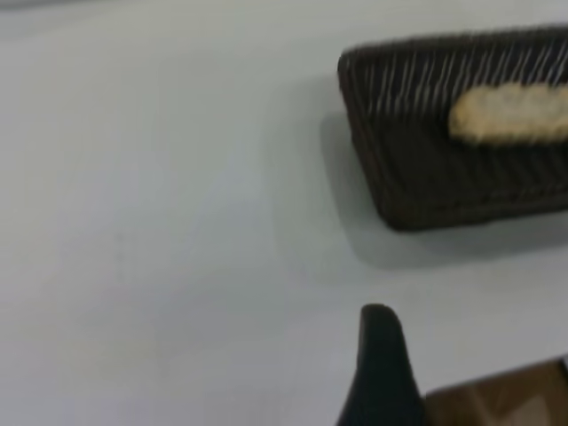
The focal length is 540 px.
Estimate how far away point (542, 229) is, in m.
0.527
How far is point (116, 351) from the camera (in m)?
0.451
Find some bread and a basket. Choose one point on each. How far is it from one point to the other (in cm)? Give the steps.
Bread: pixel (509, 113), depth ≈ 54.6 cm
Basket: pixel (429, 179), depth ≈ 53.6 cm
Difference in the image plane ≈ 10.6 cm
Depth difference = 54.6 − 53.6 = 1.0 cm
Straight-line distance = √(difference in the image plane² + depth difference²) = √(10.6² + 1.0²) = 10.6 cm
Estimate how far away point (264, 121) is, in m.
0.587
